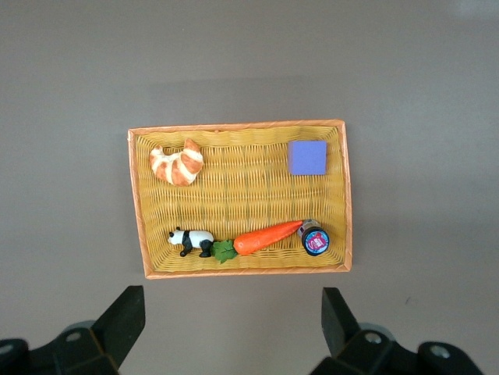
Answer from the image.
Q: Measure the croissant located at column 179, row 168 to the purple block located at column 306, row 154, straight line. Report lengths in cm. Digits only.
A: 23.2
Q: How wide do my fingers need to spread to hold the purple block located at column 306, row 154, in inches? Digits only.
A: 2.6
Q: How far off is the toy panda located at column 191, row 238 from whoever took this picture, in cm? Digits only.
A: 59.3
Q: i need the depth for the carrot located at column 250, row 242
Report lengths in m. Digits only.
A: 0.589
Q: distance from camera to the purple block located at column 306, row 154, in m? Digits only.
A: 0.540
